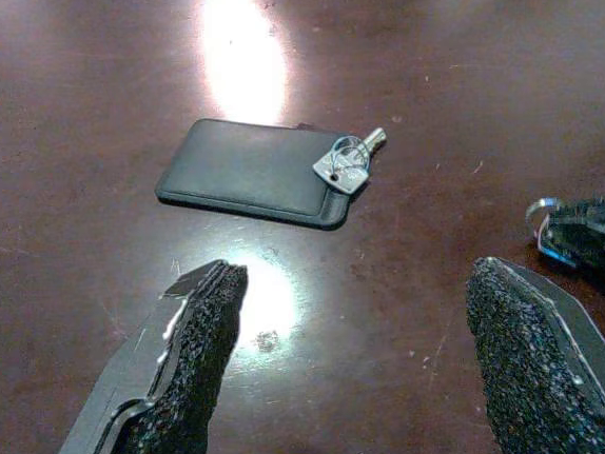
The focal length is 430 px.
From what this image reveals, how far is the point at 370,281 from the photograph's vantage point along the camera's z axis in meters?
0.198

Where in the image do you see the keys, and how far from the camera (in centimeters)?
(346,165), 23.3 centimeters

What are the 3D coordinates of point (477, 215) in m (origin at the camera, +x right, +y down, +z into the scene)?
(0.088, -0.006, 0.213)

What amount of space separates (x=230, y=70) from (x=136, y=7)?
13.2cm

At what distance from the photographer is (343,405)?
16.7cm

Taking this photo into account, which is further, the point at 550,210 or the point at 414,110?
the point at 414,110

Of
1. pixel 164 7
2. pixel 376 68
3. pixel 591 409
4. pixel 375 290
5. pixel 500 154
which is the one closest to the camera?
pixel 591 409

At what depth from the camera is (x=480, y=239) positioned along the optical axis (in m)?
0.206

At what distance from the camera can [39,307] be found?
0.661ft

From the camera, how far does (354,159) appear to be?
0.773ft

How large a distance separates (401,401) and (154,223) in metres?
0.148

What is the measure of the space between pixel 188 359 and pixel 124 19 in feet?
1.183

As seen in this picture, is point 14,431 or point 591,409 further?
point 14,431

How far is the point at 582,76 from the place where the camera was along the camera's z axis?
0.875ft

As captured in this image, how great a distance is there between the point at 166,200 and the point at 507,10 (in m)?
0.285

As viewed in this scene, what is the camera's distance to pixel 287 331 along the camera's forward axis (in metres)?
0.188

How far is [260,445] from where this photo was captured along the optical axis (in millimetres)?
161

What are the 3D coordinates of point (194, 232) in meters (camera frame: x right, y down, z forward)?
(-0.055, 0.003, 0.222)
